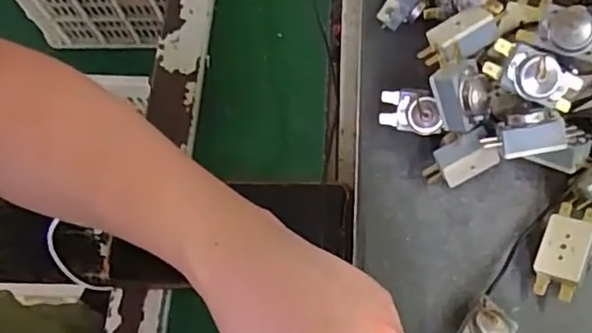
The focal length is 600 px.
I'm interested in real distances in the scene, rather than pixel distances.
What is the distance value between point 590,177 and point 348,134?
0.574 feet

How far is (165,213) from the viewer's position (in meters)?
0.308

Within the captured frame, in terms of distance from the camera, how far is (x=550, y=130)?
0.339 metres

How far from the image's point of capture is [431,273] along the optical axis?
373mm

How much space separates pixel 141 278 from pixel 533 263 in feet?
0.827

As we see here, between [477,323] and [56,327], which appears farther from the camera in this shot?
[56,327]

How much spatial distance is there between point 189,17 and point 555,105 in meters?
0.306

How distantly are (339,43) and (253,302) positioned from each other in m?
0.296

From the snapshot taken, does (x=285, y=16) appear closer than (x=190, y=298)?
No

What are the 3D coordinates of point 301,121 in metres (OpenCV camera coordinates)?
(0.005, -0.036, 0.481)

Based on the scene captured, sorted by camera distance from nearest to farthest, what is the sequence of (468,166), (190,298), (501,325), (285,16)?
1. (501,325)
2. (468,166)
3. (190,298)
4. (285,16)

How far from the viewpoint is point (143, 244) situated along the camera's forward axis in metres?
0.337

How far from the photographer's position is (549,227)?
354 mm

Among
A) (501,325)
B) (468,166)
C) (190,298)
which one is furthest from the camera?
(190,298)

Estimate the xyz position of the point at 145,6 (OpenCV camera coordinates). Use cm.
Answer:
(-28.4, -30.7, 120.4)

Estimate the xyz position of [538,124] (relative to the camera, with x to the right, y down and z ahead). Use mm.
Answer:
(143, -25, 340)

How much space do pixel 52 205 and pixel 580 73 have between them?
0.314m

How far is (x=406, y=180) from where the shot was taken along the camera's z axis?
0.402 m

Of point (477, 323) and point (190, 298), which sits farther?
point (190, 298)

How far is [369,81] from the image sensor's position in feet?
1.425

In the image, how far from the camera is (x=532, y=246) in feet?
1.179

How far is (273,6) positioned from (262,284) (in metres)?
0.296

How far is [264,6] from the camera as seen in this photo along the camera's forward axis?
20.07 inches
